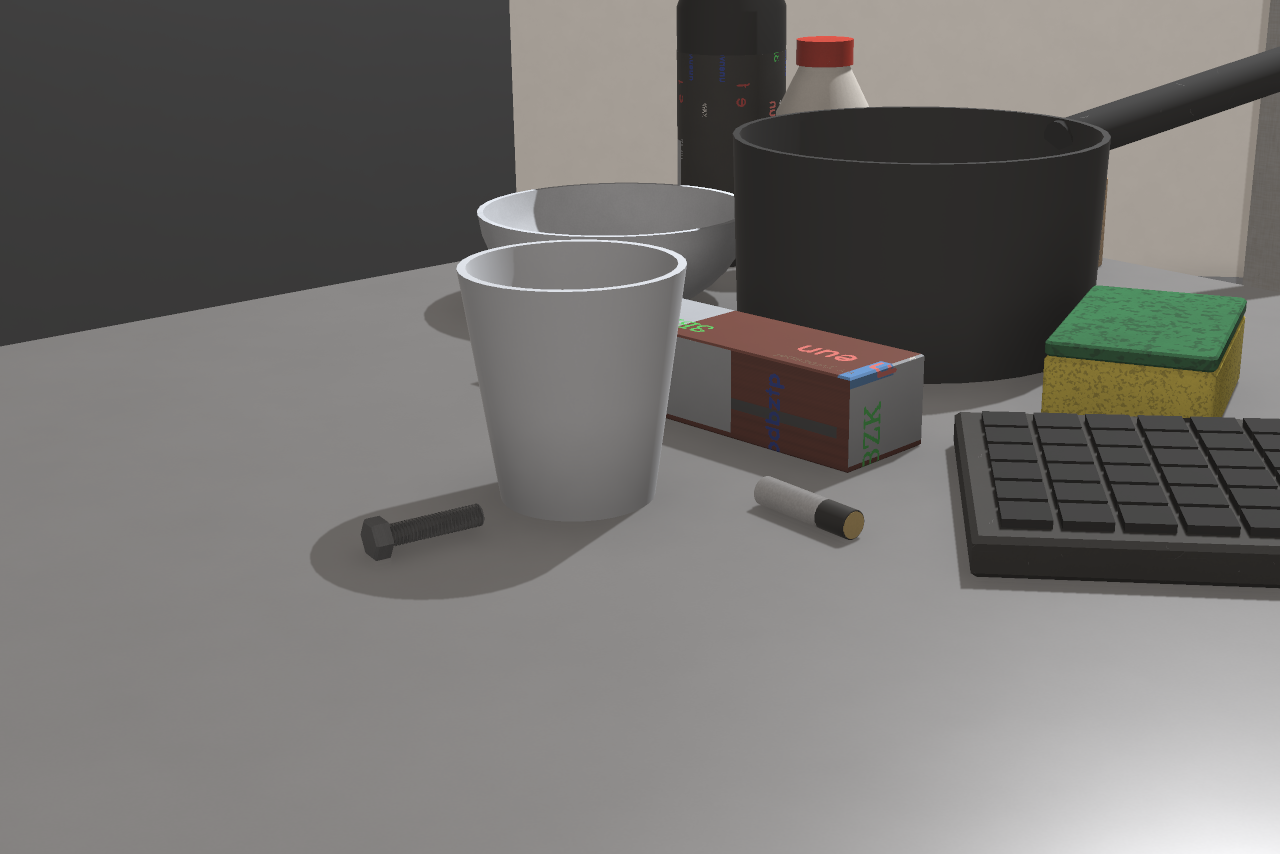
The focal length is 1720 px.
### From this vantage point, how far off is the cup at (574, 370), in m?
0.569

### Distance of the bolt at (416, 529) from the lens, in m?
0.569

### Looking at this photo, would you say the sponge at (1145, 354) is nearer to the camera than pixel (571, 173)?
yep

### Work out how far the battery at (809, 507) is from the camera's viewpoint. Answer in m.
0.582

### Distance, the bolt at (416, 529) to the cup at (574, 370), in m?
0.074

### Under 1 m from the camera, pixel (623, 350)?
yep

